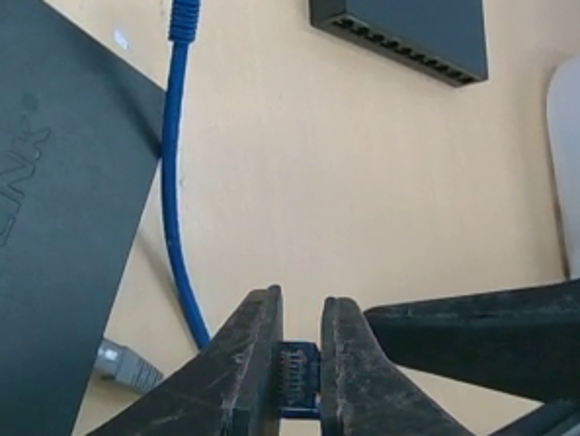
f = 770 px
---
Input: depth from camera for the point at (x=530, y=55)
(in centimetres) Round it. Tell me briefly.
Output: That's 62 cm.
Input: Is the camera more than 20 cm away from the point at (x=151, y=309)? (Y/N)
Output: Y
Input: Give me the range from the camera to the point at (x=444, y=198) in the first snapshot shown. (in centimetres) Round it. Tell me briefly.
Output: That's 49 cm.
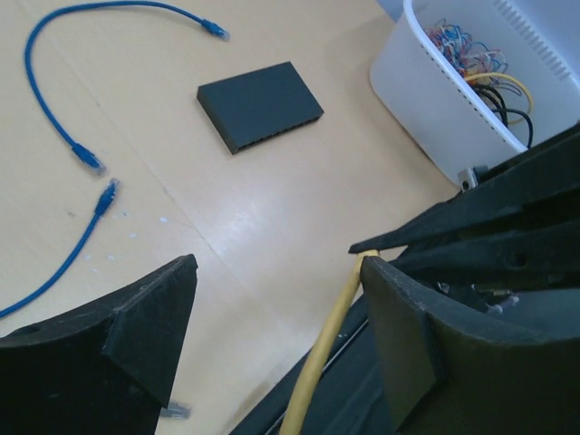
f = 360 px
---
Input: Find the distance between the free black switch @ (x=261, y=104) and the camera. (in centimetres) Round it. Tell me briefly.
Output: The camera is 49 cm from the free black switch @ (x=261, y=104).
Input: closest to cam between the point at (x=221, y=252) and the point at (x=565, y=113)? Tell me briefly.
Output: It looks like the point at (x=221, y=252) is nearer.
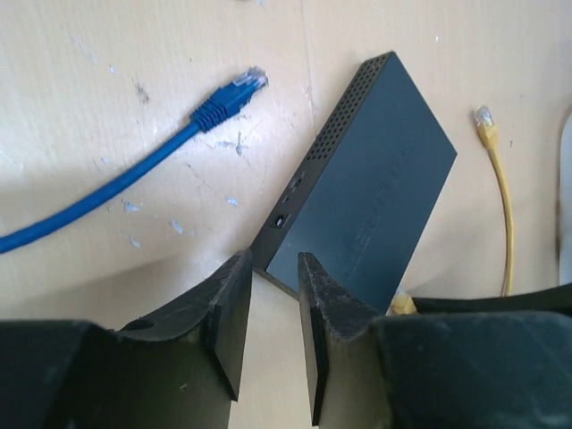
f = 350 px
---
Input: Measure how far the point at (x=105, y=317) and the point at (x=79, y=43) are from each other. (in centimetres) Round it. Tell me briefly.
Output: They're about 12 cm apart.
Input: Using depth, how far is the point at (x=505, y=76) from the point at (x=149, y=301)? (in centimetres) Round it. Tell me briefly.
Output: Around 39 cm.
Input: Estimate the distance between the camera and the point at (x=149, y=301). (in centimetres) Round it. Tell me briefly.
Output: About 16 cm.
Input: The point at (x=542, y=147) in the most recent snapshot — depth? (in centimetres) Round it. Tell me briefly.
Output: Somewhere near 42 cm.
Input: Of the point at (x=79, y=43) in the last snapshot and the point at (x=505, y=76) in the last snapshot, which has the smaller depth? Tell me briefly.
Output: Looks like the point at (x=79, y=43) in the last snapshot.
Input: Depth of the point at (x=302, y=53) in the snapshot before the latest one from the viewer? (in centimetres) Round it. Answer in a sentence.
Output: The camera is 59 cm from the point at (x=302, y=53) in the snapshot before the latest one.
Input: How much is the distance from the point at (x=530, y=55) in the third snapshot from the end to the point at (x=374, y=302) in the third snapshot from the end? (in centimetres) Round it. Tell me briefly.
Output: It's about 31 cm.
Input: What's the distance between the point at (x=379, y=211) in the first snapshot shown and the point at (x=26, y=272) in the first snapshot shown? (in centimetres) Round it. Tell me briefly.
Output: Close to 23 cm.
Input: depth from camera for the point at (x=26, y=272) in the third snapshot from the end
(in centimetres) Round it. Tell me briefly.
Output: Approximately 24 cm.
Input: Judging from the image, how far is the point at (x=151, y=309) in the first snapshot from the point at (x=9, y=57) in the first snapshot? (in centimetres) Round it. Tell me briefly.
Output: About 11 cm.
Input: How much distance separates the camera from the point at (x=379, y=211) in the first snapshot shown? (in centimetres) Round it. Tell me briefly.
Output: About 44 cm.
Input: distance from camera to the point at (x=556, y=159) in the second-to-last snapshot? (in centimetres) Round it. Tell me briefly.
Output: Somewhere near 15 cm.
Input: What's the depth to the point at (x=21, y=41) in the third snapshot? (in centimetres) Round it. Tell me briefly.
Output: Looks like 13 cm.
